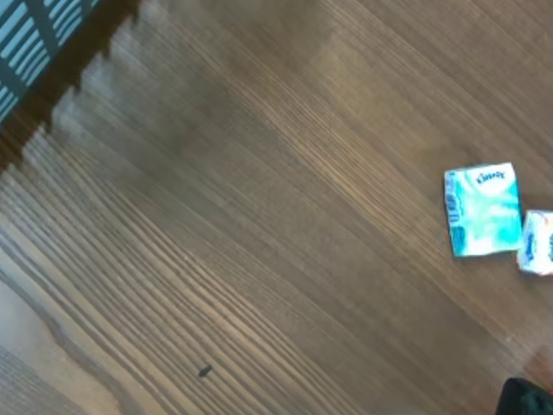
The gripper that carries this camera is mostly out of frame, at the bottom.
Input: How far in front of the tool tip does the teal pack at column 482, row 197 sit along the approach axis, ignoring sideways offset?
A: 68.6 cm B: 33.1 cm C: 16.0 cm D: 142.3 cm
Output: B
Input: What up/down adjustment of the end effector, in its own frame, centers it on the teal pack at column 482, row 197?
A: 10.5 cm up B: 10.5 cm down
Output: B
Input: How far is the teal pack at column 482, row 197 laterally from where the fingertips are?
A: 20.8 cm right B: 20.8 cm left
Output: A
